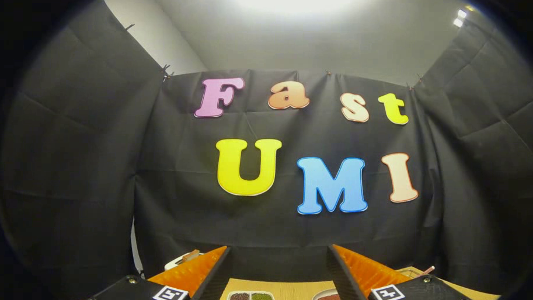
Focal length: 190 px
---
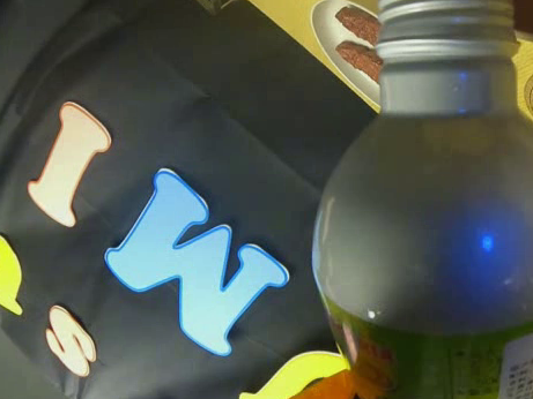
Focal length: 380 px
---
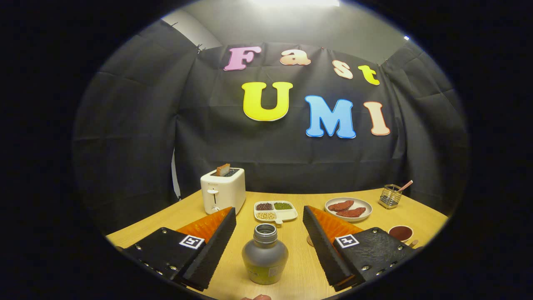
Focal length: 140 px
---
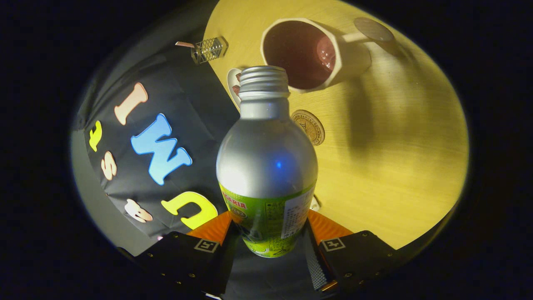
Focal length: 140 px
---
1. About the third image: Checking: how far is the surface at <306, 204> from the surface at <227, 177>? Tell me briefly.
roughly 13.6 in
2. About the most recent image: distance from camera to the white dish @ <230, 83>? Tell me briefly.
16.8 in, roughly.
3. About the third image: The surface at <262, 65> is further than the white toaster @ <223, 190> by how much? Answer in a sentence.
It's 14.9 in farther away.
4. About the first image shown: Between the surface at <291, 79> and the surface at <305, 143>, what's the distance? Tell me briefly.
20.9 in or so.
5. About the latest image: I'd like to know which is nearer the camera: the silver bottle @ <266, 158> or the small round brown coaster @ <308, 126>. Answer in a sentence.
It looks like the silver bottle is nearer.
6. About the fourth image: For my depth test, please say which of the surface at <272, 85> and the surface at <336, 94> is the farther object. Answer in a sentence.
The surface at <336, 94> is the more distant one.
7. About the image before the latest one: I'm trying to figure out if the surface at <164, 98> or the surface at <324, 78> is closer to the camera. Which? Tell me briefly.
The surface at <164, 98>.
